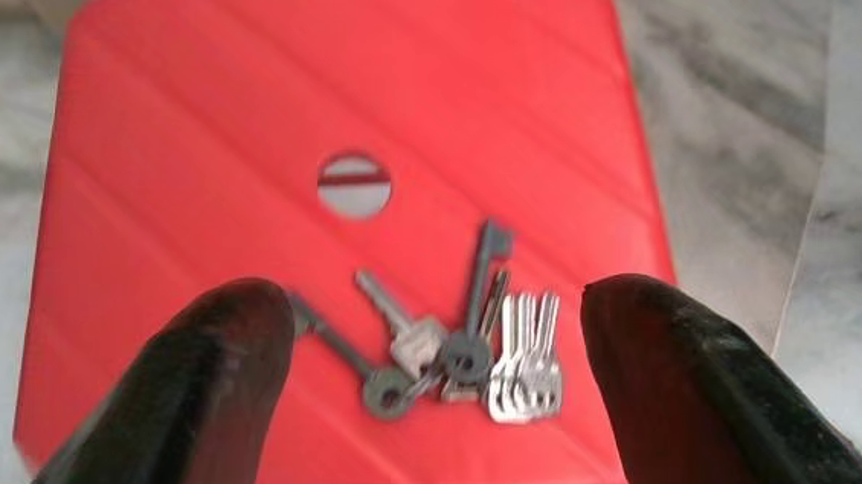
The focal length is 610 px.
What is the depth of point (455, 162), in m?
0.266
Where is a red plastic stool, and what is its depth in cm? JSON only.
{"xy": [234, 93], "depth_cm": 27.7}
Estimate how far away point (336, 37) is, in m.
0.288
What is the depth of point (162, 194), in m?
0.260
